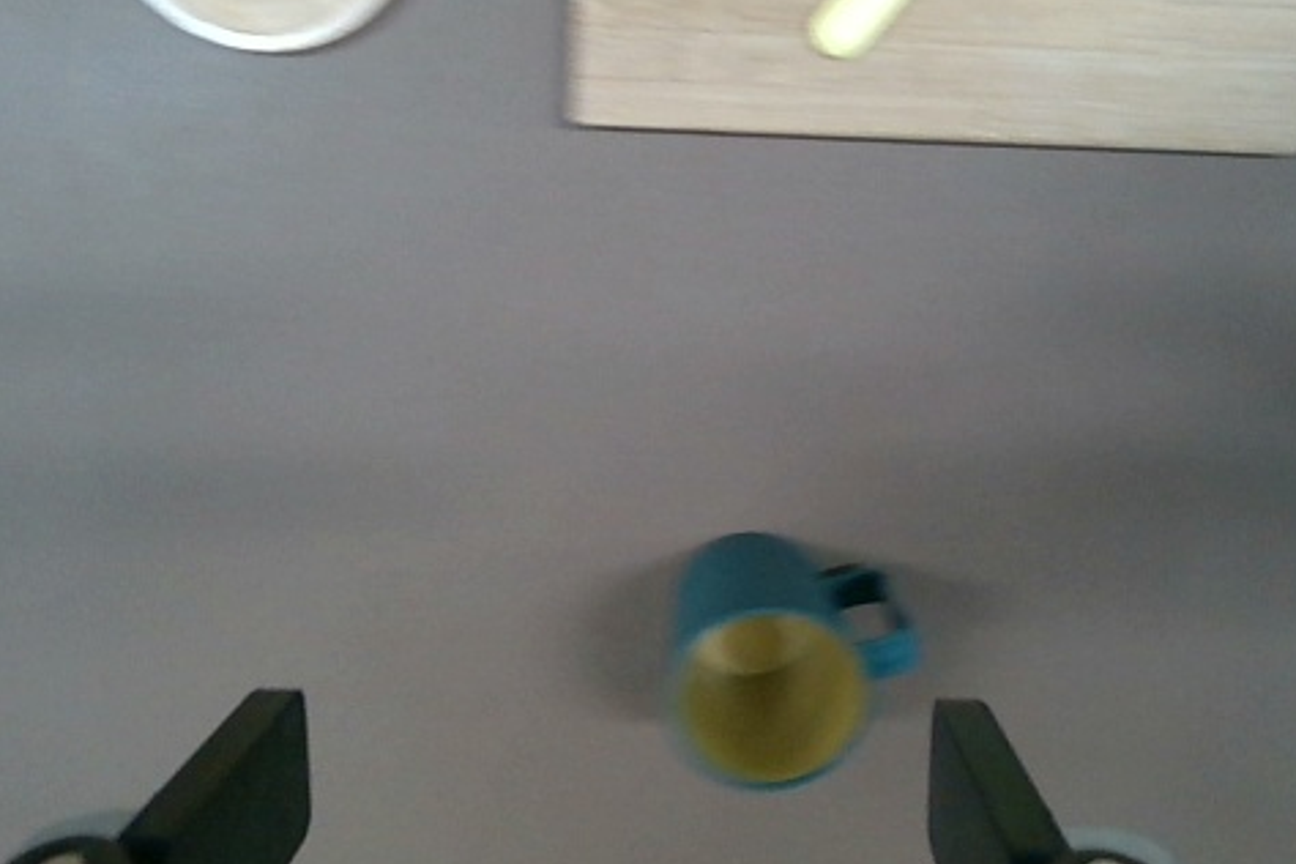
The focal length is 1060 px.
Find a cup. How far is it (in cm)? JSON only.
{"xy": [772, 679], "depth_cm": 50.0}
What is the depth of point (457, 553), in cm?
51.8
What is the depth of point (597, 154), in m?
0.485
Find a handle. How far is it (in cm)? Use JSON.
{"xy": [857, 15], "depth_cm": 45.3}
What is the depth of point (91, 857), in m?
0.107
